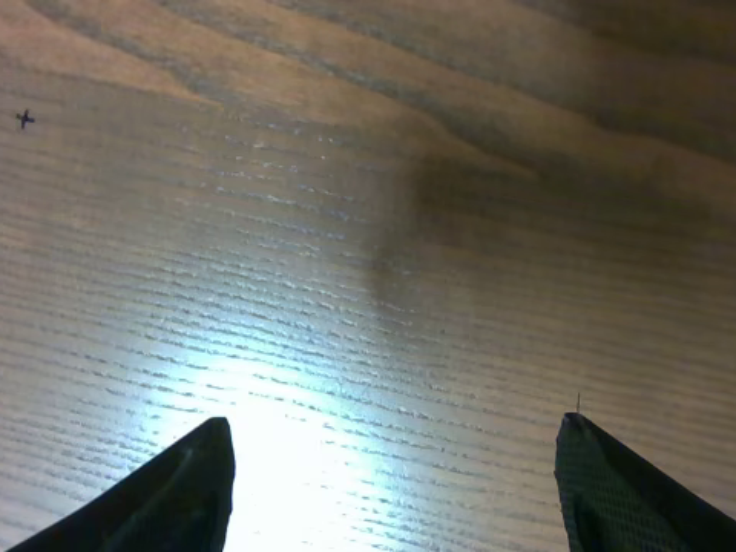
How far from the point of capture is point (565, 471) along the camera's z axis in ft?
0.29

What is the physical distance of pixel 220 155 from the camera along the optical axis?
16.0 centimetres

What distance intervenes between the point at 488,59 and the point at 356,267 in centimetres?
7.7

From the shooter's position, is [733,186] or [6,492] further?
[6,492]

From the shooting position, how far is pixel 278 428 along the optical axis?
6.53 inches

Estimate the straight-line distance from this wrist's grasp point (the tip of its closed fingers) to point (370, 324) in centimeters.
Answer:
6.9

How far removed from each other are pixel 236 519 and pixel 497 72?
0.17 metres

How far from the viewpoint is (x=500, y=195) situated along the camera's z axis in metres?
0.16

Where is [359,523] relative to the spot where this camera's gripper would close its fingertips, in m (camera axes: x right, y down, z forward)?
(-0.007, 0.049, 0.072)

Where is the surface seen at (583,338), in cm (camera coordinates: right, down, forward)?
(7.0, 2.0, 15.8)

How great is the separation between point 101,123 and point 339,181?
0.256 feet

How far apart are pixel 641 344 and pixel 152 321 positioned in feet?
0.52

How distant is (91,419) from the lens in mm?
169

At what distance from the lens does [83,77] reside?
0.16m

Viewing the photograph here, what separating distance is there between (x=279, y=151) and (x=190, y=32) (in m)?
0.05

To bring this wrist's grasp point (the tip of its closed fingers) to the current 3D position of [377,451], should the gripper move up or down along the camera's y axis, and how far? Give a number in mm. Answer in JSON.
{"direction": "down", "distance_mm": 24}

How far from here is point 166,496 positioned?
69mm

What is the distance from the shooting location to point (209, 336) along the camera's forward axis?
165mm

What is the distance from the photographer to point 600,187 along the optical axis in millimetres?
154

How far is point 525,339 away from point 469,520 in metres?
0.06

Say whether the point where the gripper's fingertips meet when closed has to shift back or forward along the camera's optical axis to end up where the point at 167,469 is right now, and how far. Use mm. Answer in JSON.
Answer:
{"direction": "back", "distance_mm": 22}

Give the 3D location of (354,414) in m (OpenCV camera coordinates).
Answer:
(-0.004, 0.046, 0.164)

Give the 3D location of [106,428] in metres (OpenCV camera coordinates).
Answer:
(-0.087, 0.051, 0.169)
